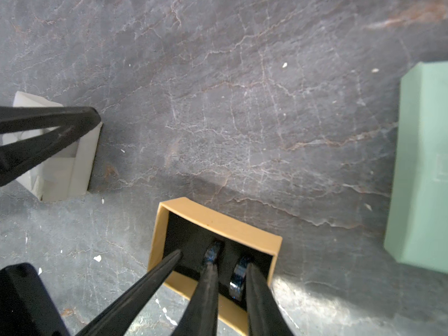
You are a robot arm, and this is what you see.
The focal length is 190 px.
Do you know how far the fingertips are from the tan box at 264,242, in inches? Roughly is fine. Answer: 1
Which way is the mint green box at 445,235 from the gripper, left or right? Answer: right
